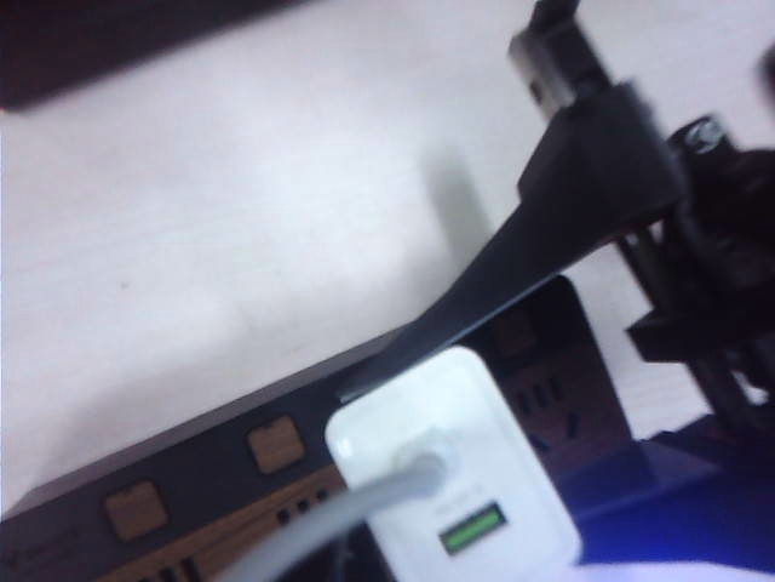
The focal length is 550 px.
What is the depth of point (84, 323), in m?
0.179
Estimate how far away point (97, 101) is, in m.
0.179
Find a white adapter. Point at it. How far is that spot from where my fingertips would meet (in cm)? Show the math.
Where the fingertips would meet: at (344, 513), depth ≈ 9.5 cm
White adapter: at (497, 524), depth ≈ 9.6 cm
Ahead = object depth - fingertip depth = 9.6 - 9.5 = 0.1 cm
Right of the fingertips ≈ 2.7 cm
Down from the fingertips ≈ 0.3 cm
Straight-line distance = √(ahead² + right² + down²) = √(0.1² + 2.7² + 0.3²) = 2.7 cm
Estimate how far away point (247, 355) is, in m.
0.190
